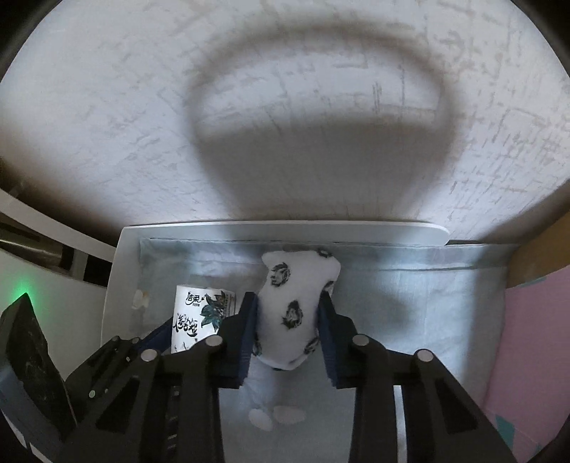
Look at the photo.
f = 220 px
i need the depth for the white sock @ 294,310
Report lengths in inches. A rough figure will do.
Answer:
About 4 in.
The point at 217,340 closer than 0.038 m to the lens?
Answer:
no
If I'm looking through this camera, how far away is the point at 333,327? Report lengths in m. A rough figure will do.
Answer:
It's roughly 0.09 m from the lens.
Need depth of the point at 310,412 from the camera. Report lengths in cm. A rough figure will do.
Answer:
Depth: 12 cm.
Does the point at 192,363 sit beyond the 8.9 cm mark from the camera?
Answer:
no
